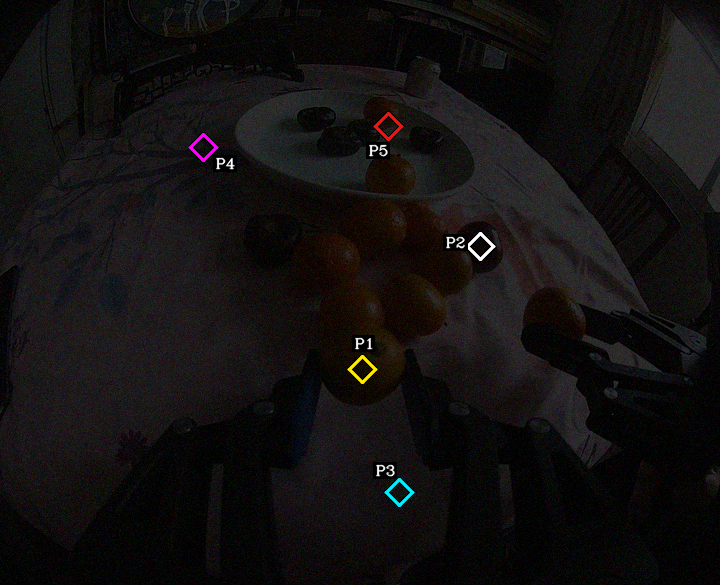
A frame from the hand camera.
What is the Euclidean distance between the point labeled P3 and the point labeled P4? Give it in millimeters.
Around 360 mm.
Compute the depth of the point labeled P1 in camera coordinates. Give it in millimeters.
Around 96 mm.
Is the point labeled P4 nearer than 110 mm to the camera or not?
No.
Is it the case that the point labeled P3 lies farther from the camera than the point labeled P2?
No.
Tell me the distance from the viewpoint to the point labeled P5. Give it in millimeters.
Around 303 mm.
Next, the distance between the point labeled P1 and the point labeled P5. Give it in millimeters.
Around 309 mm.
